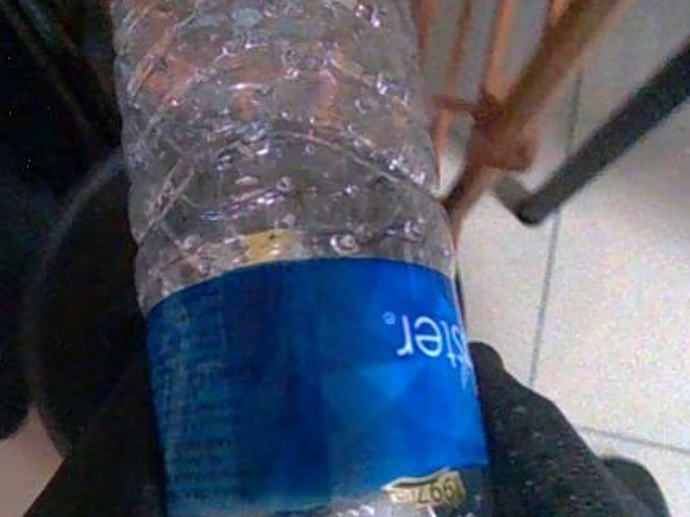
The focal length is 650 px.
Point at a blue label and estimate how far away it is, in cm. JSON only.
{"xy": [312, 380], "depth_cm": 6.5}
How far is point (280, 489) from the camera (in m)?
0.06
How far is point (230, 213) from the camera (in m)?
0.07
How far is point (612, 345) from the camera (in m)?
0.58
